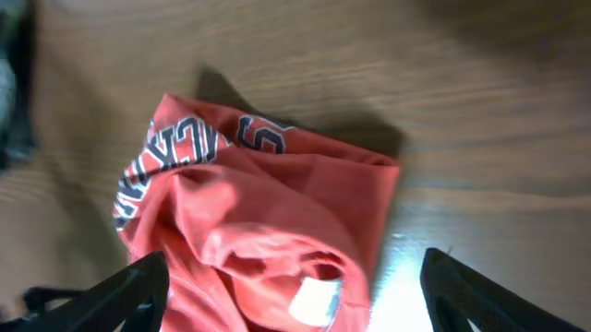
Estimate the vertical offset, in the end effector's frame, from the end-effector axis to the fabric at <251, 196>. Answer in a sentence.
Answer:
The gripper's vertical error to the fabric at <251, 196>, expressed in its own frame, is 1.1 in down.
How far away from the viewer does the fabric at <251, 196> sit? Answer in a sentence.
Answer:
The depth of the fabric at <251, 196> is 7.6 in.
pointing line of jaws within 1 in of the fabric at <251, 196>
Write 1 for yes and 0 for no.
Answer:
0
